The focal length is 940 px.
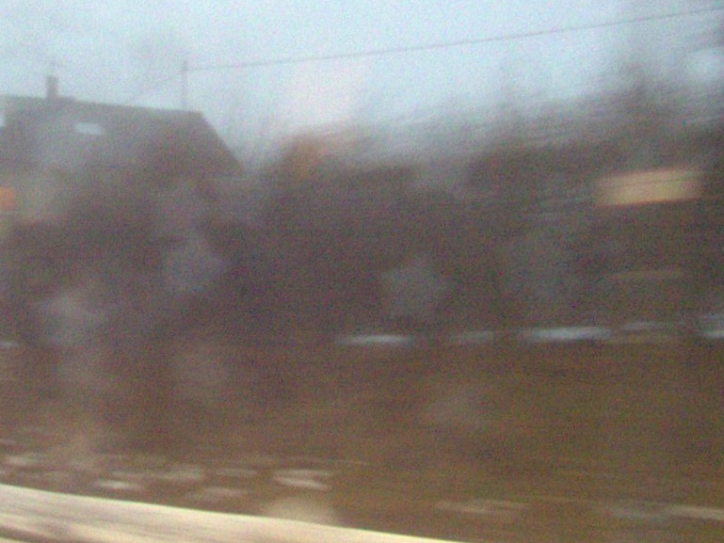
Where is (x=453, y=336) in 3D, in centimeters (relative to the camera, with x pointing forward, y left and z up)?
(922, -81, -60)

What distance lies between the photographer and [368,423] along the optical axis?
336 inches

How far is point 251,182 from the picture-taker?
9.84m

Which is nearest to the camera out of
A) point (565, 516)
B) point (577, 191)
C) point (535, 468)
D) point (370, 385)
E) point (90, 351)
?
point (565, 516)

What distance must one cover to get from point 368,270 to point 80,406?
371 centimetres

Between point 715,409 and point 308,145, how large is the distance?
14.6 ft

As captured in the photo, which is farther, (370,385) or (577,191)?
(370,385)

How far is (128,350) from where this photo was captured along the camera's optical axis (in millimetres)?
10931

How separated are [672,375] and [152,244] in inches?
212

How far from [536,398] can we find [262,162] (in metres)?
3.77

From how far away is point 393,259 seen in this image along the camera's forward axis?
29.7 feet

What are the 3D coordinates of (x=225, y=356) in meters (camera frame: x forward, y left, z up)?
(10.08, 1.45, -0.88)

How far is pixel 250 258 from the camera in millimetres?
10010

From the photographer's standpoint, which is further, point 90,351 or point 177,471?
point 90,351

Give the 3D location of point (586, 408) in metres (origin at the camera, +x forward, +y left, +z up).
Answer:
(7.93, -1.70, -1.06)

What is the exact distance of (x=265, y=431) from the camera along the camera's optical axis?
894 centimetres

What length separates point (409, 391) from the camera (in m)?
8.78

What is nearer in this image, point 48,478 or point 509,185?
point 509,185

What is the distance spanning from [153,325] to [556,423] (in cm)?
494

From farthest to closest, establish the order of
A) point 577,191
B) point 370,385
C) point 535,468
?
point 370,385, point 577,191, point 535,468

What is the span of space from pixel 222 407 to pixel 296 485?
1638 mm

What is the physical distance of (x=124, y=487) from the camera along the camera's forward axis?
349 inches

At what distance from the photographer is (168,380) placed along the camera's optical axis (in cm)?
1013
